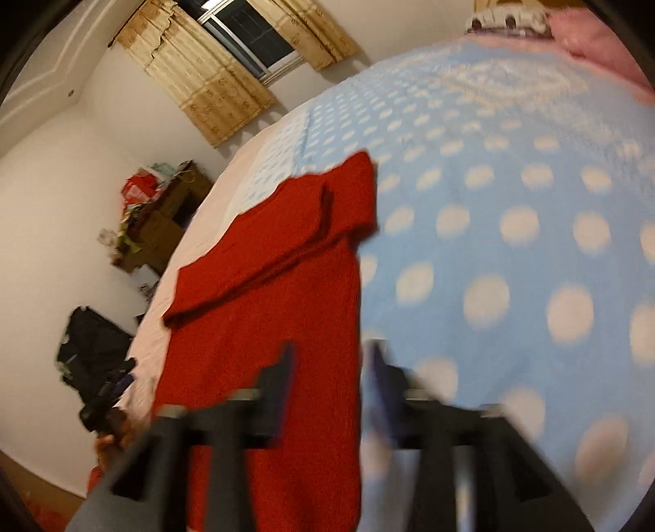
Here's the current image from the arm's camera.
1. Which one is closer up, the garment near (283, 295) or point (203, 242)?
The garment near (283, 295) is closest.
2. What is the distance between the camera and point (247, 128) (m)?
Looks like 1.924 metres.
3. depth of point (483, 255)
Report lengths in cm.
14.4 centimetres or so.
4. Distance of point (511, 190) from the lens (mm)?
153 millimetres from the camera.
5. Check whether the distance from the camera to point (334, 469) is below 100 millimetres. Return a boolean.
false
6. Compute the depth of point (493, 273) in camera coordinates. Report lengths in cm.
13.4 centimetres from the camera.
